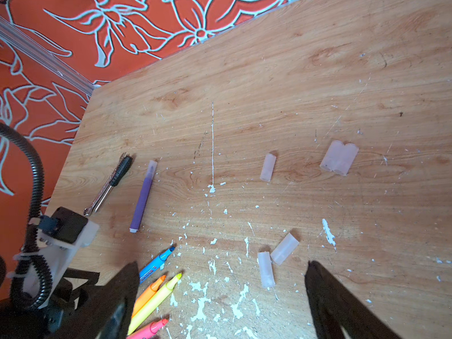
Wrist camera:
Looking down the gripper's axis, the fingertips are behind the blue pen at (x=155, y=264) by 146mm.
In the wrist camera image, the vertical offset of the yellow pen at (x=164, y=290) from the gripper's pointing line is 201mm down.
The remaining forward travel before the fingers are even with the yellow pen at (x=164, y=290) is 114mm.
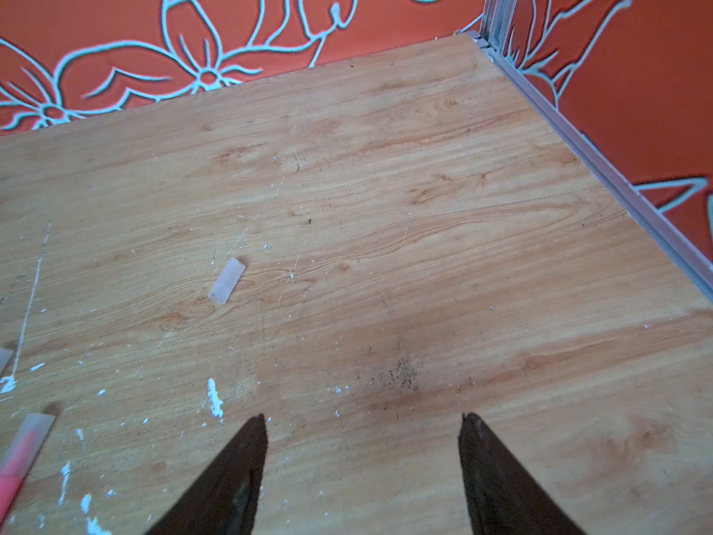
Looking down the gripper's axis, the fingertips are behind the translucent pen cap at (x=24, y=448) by 69mm.
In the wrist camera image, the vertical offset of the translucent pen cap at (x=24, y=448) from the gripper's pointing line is 113mm down.
